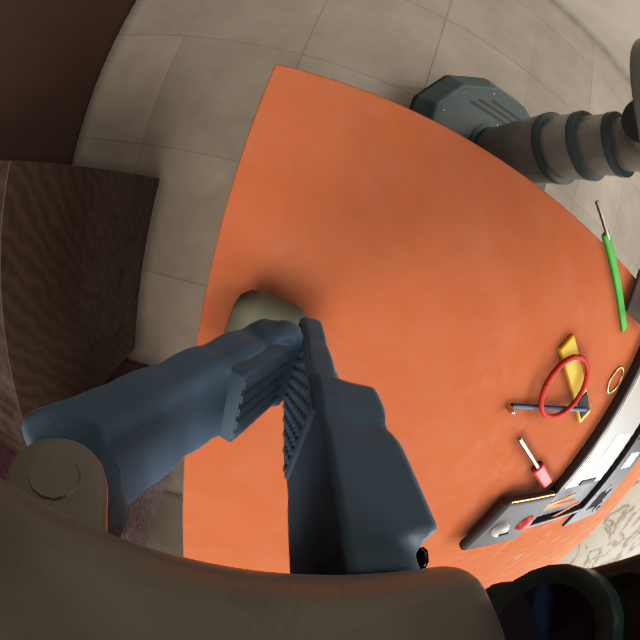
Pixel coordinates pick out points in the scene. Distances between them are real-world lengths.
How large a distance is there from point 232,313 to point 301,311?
44mm

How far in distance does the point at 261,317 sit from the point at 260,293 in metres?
0.018

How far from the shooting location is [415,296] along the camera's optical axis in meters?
0.225

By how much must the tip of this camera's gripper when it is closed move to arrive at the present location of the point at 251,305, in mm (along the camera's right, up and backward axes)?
(-28, 21, -38)

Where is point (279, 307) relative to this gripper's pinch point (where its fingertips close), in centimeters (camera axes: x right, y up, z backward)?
(-1.1, 2.0, -4.4)

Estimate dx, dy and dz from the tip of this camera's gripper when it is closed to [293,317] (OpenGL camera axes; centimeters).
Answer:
(-0.2, 1.4, -4.5)

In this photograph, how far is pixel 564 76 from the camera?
2.319ft

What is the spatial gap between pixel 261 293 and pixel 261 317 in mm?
18

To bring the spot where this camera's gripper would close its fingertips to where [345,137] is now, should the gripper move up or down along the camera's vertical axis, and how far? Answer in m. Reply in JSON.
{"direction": "up", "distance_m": 0.134}

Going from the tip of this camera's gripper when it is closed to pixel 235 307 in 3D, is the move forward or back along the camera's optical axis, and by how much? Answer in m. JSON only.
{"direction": "forward", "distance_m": 0.042}

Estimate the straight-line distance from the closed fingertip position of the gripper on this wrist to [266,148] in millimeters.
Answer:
131

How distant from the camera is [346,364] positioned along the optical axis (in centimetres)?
24.0

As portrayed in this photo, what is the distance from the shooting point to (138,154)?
2.432 feet

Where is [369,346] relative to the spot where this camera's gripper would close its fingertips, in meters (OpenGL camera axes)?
(0.053, -0.008, -0.092)

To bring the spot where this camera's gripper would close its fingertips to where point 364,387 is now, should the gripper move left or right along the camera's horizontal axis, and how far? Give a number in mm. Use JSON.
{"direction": "right", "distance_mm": 27}

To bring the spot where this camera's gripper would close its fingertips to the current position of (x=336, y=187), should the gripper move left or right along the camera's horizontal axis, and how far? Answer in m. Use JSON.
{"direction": "right", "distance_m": 0.025}

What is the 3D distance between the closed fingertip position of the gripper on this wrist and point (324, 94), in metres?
0.166

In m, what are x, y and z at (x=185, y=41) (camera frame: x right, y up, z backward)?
(-0.428, 0.887, -0.616)

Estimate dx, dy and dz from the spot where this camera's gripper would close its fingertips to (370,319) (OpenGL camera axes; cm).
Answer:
(5.2, 1.3, -8.4)

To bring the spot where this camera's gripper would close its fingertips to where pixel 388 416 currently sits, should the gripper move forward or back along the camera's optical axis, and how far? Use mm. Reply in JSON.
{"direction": "forward", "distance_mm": 120}
